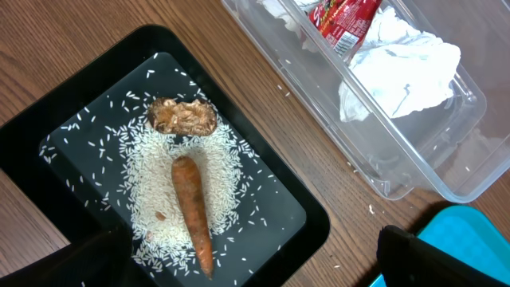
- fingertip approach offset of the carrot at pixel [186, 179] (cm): 13
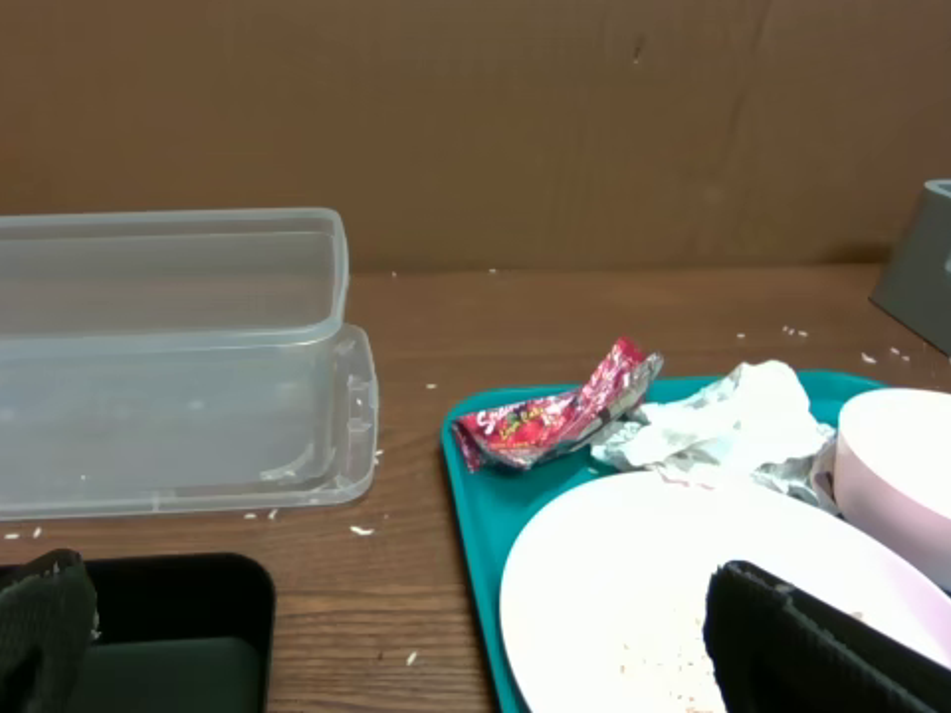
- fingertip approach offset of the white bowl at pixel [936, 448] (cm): 22
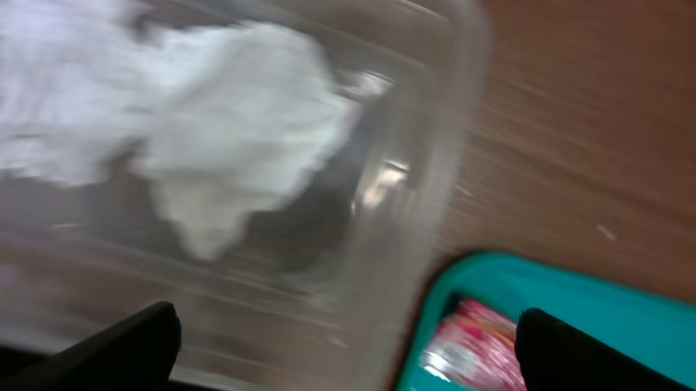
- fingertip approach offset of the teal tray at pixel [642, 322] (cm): 14
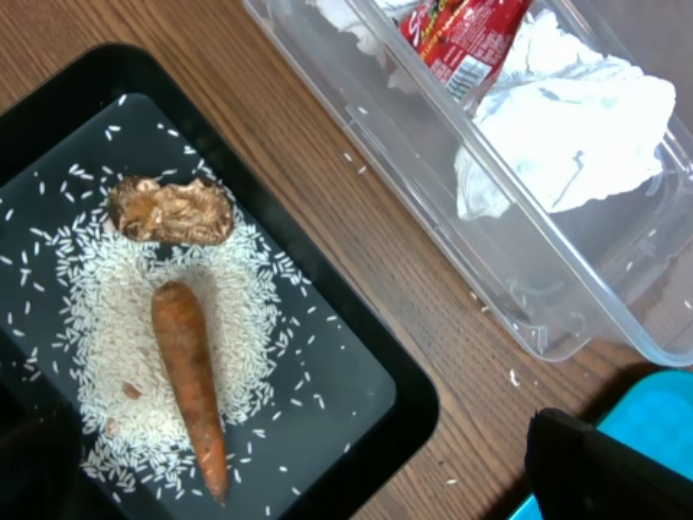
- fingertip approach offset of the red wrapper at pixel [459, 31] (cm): 24
